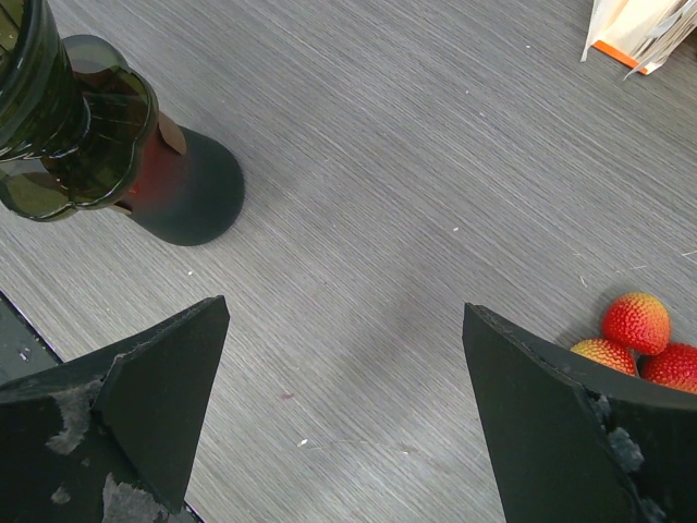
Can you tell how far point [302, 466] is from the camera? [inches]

12.2 inches.

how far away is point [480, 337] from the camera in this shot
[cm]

13.0 centimetres.

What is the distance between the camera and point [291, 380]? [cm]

32.0 centimetres.

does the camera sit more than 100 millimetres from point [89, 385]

Nope.

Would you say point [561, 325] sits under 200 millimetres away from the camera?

Nope.

